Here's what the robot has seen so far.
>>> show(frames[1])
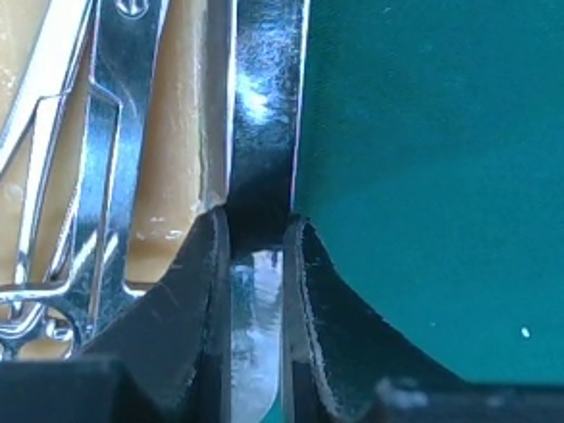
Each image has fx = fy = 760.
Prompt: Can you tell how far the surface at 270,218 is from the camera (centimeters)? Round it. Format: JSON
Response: {"result_cm": 15}

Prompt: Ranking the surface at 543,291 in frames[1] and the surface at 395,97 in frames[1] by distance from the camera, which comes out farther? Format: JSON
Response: {"result": "surface at 543,291 in frames[1]"}

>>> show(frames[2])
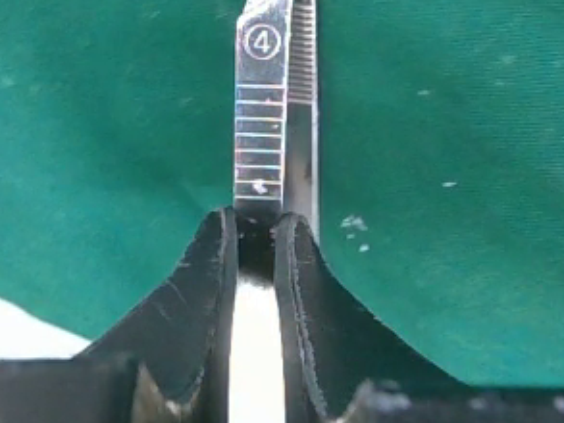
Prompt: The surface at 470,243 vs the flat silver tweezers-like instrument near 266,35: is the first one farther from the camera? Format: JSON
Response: {"result": true}

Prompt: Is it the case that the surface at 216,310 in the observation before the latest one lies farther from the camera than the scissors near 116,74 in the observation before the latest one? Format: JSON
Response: {"result": false}

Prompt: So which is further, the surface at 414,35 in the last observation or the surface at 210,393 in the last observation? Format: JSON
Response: {"result": "surface at 414,35 in the last observation"}

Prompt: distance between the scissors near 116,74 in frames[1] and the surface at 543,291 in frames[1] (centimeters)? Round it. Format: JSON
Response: {"result_cm": 11}

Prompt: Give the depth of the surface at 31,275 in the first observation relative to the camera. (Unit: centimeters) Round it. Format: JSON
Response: {"result_cm": 16}

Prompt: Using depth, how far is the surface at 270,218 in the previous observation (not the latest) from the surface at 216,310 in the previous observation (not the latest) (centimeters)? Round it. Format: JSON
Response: {"result_cm": 5}

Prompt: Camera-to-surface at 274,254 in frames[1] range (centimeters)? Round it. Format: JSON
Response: {"result_cm": 15}

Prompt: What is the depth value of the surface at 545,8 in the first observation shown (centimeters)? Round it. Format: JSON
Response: {"result_cm": 13}

